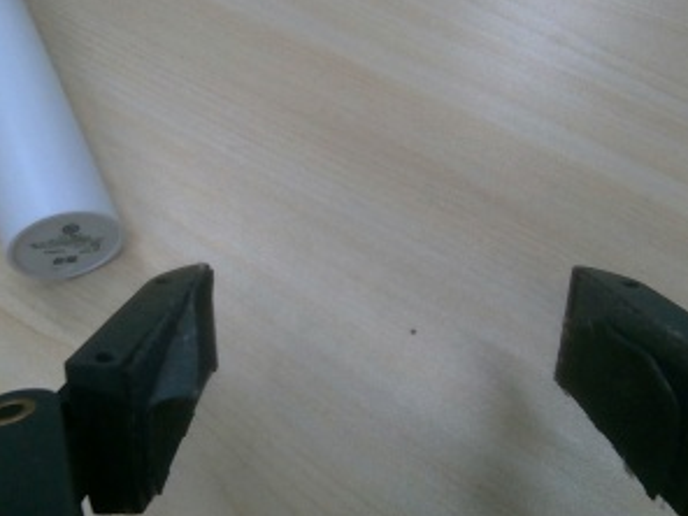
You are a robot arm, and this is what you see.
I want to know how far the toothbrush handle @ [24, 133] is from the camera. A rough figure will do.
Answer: Around 0.12m.
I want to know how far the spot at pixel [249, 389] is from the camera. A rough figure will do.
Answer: Around 0.12m.
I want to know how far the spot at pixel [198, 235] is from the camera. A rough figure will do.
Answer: Around 0.13m.
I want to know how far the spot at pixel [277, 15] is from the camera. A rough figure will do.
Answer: Around 0.17m.
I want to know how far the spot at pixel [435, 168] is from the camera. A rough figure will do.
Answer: Around 0.14m.
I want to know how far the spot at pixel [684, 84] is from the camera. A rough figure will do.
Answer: Around 0.15m.
